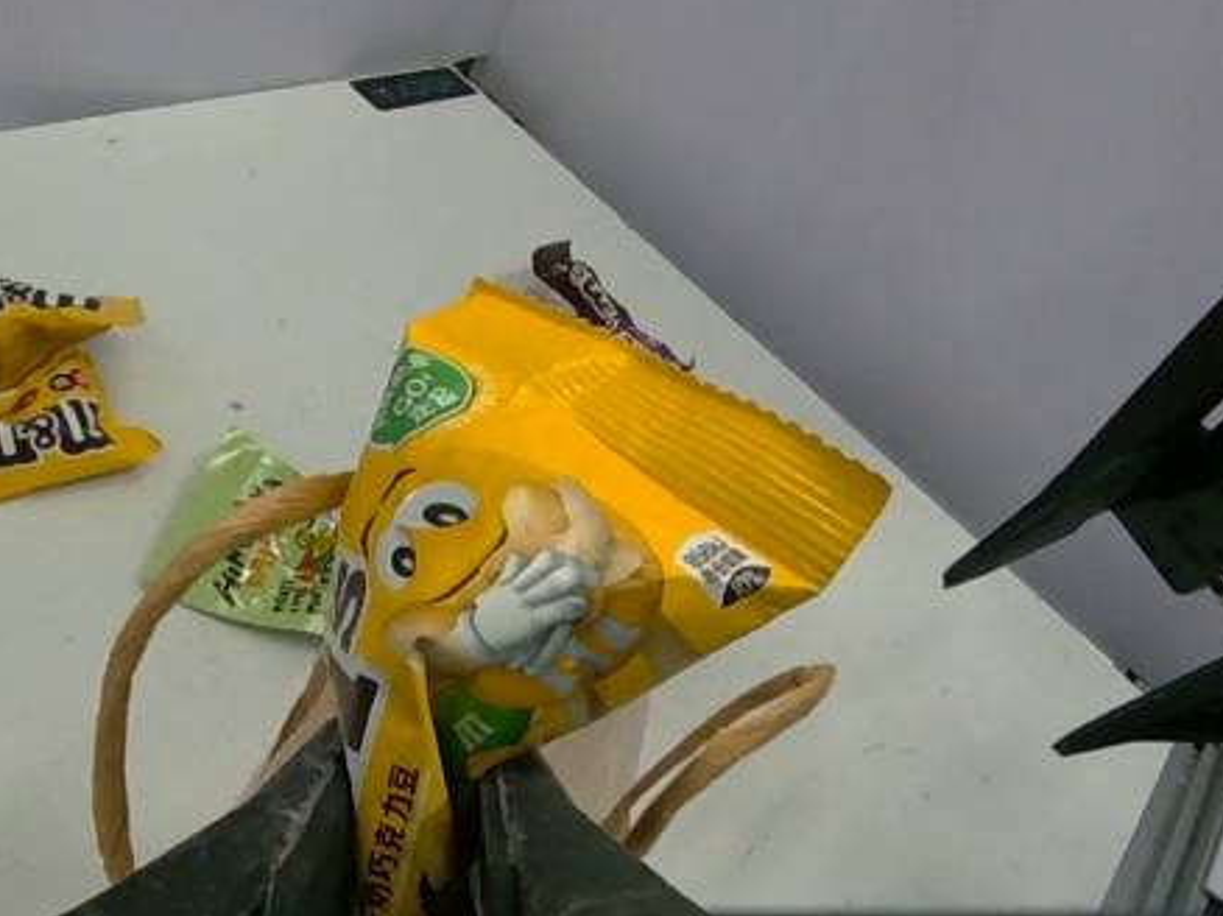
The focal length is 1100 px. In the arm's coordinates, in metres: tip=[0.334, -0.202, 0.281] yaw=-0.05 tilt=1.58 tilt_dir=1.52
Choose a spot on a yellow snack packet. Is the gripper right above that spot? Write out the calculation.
Yellow snack packet: at (540, 568)
Where the gripper would land: (422, 742)
Offset right in the picture ≈ -0.001 m
Offset up in the picture ≈ -0.002 m
Picture right, in the arm's axes = (cos(yaw), sin(yaw)) = (cos(-0.05), sin(-0.05)) = (0.999, -0.050)
Picture up, in the arm's axes = (-sin(yaw), cos(yaw)) = (0.050, 0.999)
Move = offset right × picture right + offset up × picture up = -0.001 × (0.999, -0.050) + (-0.002) × (0.050, 0.999) = (-0.001, -0.002) m
Goal = tip + move = (0.334, -0.202) + (-0.001, -0.002) = (0.333, -0.204) m
Distance to move = √((-0.001)² + (-0.002)²) = 0.002 m
Lined up (within 0.02 m)? 0.002 < 0.02, so yes
